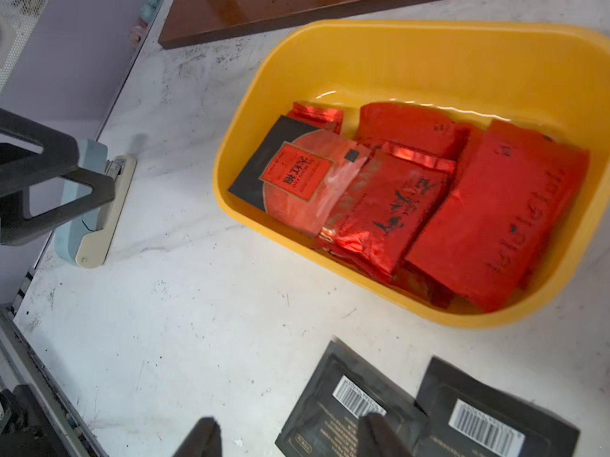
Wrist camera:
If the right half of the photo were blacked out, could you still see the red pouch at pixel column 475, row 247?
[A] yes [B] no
B

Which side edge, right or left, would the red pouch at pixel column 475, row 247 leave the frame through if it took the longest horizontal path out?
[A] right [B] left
B

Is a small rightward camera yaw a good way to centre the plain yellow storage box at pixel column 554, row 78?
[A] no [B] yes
B

